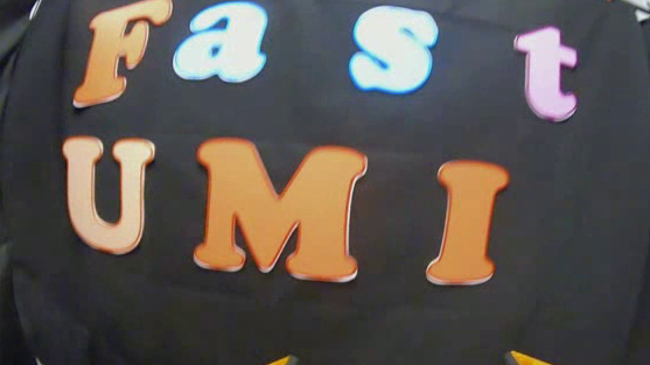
Euclidean the spot at (640, 281)–the spot at (446, 30) (centimetres)	86.8
estimated depth of the spot at (446, 30) (centimetres)	75.8
the spot at (455, 63) to the spot at (529, 231) straight line (centimetres)	45.0
depth at the spot at (529, 231) (centimetres)	73.1
the spot at (121, 300) to the spot at (493, 125) dist (centimetres)	93.3
